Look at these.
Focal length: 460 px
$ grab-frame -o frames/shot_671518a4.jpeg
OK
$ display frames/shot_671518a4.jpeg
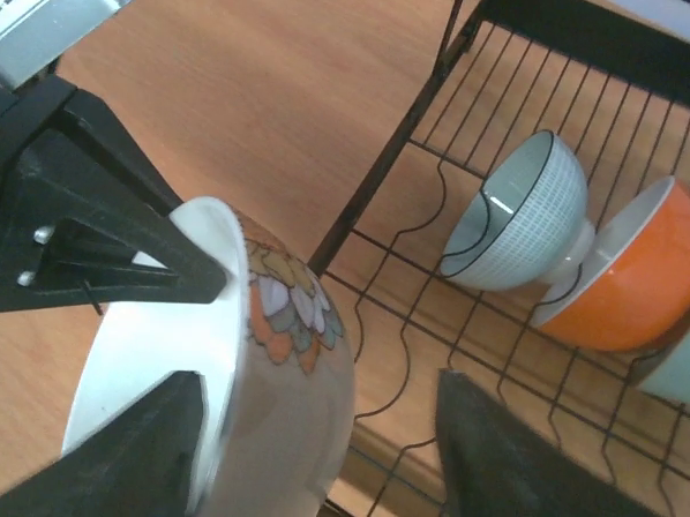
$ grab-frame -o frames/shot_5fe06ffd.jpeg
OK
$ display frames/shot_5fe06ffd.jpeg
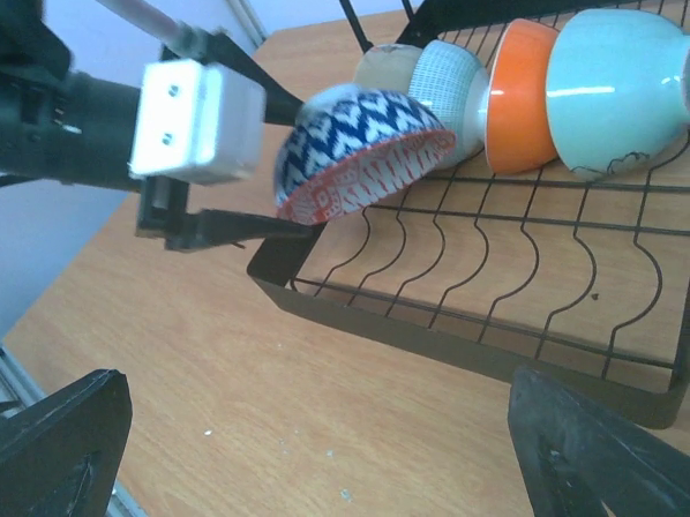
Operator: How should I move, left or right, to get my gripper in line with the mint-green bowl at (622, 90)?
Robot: right
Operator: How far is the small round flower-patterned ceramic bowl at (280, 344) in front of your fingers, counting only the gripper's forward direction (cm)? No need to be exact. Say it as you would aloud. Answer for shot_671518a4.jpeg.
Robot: one centimetre
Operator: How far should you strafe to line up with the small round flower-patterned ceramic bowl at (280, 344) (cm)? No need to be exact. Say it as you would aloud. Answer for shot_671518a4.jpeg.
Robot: one centimetre left
